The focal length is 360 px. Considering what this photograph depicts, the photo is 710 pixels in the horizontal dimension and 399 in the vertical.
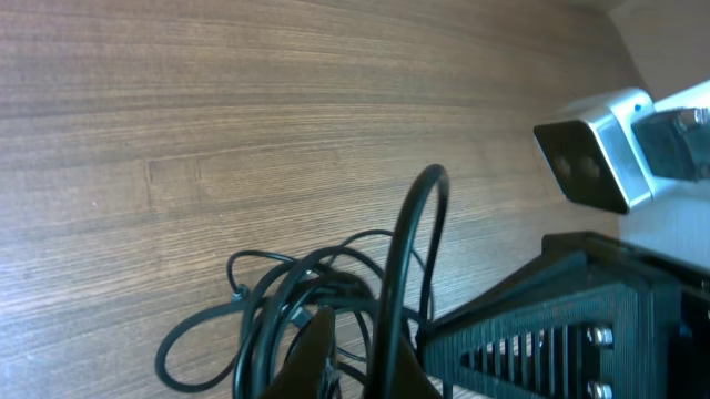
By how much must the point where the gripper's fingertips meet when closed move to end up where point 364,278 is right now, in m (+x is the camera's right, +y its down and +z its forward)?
(0.009, 0.038, 0.237)

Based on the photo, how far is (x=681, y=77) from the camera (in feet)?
2.324

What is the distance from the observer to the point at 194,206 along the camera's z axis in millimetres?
288

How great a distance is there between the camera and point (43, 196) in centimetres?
24.7

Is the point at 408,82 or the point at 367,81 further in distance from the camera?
the point at 408,82

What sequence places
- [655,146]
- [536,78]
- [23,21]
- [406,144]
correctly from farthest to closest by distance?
[536,78], [406,144], [23,21], [655,146]

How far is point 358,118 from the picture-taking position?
1.280 feet

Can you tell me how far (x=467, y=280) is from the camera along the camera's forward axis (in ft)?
1.260

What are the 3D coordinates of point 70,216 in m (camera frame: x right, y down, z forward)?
(-0.200, 0.011, 0.250)

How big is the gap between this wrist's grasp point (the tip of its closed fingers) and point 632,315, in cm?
9.6

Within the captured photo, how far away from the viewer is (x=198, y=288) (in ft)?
0.886

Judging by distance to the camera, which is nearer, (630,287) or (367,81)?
(630,287)

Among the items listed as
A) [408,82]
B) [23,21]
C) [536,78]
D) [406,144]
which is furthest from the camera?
[536,78]

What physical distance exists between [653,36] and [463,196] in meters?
0.672

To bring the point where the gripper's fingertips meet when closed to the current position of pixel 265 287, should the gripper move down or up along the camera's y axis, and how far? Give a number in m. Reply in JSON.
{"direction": "down", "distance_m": 0.035}

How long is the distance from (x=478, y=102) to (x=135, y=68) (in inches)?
15.75

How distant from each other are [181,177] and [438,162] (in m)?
0.272

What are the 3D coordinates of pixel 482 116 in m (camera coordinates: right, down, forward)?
(0.170, -0.112, 0.482)

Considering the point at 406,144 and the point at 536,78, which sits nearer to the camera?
the point at 406,144

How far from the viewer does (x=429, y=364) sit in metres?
0.136

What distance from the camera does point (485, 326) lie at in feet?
0.430

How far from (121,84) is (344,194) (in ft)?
0.692

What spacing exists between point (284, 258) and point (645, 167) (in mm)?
251

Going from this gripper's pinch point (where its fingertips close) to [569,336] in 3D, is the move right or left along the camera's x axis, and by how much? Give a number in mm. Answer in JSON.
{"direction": "right", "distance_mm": 77}

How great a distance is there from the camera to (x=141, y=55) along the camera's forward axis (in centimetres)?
30.8

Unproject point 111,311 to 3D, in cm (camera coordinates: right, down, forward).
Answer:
(-16.7, 7.6, 24.3)

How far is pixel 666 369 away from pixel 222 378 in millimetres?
255
